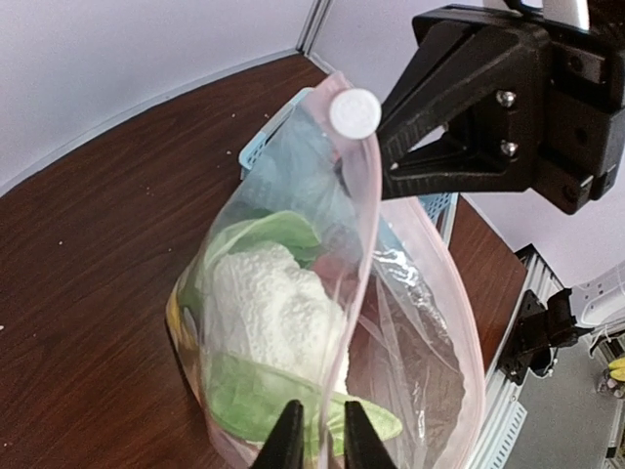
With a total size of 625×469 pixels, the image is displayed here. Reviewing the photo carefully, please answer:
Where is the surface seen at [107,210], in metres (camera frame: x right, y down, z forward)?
(-0.285, -0.046, 0.375)

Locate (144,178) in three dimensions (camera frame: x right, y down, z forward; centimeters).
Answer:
(-25.0, -9.4, 41.3)

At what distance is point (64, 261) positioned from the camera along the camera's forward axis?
32.7 centimetres

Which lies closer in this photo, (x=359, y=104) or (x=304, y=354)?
(x=359, y=104)

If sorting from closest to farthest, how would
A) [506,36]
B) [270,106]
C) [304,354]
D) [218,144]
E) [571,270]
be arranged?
1. [506,36]
2. [304,354]
3. [218,144]
4. [270,106]
5. [571,270]

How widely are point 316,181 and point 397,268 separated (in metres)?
0.049

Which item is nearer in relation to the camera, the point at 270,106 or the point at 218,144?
the point at 218,144

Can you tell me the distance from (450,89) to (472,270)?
52.0cm

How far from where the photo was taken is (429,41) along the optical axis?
106 millimetres

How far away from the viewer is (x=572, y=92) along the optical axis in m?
0.083

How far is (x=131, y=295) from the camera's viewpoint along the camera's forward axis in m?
0.344

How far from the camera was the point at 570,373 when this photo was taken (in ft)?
1.730

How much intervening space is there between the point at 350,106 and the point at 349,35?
67.4 cm

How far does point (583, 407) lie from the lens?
19.74 inches

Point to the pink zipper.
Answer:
[366,254]

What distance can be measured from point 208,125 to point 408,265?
0.465 meters

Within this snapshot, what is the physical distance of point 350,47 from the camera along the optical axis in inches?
25.14

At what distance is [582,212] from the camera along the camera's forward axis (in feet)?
1.707
